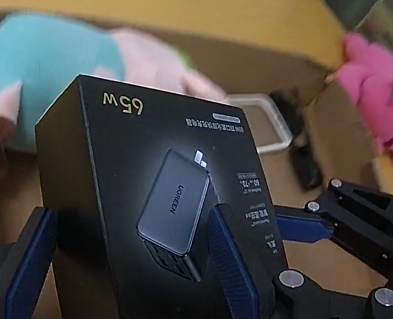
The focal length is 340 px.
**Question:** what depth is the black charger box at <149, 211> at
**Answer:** 11.3 cm from the camera.

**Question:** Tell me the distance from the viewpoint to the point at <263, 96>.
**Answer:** It's roughly 43.4 cm from the lens.

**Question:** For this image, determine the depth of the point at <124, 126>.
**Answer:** Looks like 11.7 cm.

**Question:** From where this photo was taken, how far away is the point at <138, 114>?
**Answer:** Estimated at 12.4 cm.

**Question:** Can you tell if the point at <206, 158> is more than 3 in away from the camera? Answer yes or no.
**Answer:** Yes

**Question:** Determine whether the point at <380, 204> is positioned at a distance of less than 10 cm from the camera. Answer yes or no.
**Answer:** No

